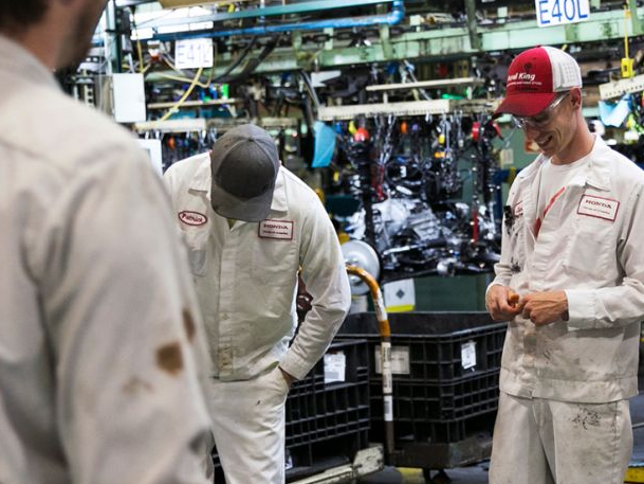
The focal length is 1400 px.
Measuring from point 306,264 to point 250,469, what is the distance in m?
0.79

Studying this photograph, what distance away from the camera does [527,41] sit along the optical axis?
12993 millimetres

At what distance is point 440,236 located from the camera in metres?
13.4

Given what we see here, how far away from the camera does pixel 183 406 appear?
5.05 feet

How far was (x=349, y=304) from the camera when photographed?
525 centimetres

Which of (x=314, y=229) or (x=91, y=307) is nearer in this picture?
(x=91, y=307)

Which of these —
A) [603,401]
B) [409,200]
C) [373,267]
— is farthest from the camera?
[409,200]

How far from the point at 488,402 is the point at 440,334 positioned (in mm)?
483

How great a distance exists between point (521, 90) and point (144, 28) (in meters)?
8.92

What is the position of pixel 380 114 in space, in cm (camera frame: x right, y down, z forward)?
(54, -116, 1298)

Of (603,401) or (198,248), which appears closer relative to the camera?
(603,401)

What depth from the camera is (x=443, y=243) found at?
13.4 meters

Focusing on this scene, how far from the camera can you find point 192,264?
5143mm

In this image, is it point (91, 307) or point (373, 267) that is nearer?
point (91, 307)

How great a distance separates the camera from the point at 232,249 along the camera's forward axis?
5139mm

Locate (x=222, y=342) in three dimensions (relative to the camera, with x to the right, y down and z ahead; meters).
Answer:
(-0.36, 0.37, 5.15)

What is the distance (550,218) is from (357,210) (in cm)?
857

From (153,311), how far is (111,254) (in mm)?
76

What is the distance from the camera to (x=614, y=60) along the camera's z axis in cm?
1263

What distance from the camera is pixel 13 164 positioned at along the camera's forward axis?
1595mm

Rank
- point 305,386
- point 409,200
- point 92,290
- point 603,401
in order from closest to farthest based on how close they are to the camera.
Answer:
point 92,290, point 603,401, point 305,386, point 409,200

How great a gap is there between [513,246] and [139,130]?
18.8 ft

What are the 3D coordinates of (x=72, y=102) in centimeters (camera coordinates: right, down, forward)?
(-29, -16, 168)
